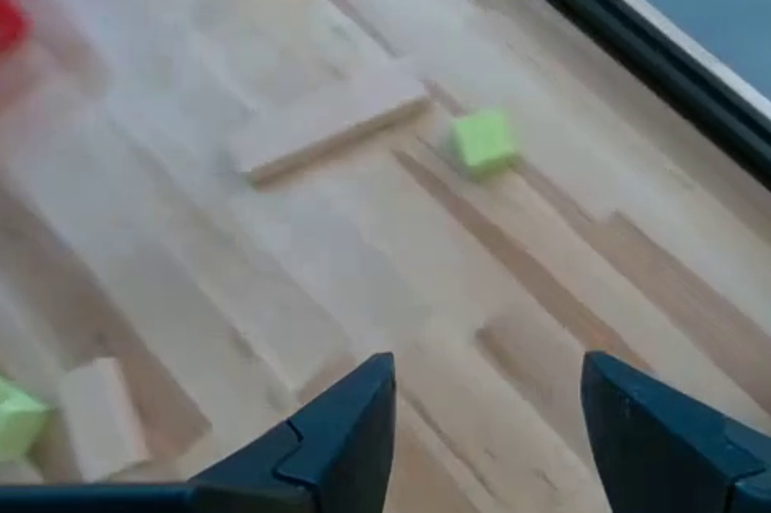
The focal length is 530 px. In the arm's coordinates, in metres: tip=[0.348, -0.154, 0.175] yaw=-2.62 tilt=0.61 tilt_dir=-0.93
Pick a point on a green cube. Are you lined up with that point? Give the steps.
Green cube: pixel (482, 141)
Where the gripper would land if lowered vertically: (491, 403)
Error right in the picture ≈ -0.002 m
Error up in the picture ≈ 0.145 m
Picture right, in the arm's axes = (cos(yaw), sin(yaw)) = (cos(-2.62), sin(-2.62)) = (-0.867, -0.498)
Picture up, in the arm's axes = (-sin(yaw), cos(yaw)) = (0.498, -0.867)
Move = error right × picture right + error up × picture up = -0.002 × (-0.867, -0.498) + 0.145 × (0.498, -0.867) = (0.074, -0.125) m
Target = tip + move = (0.348, -0.154) + (0.074, -0.125) = (0.422, -0.279) m
Distance to move = √(0.074² + (-0.125)²) = 0.145 m
Lined up (within 0.02 m)? 0.145 ≥ 0.02, so no
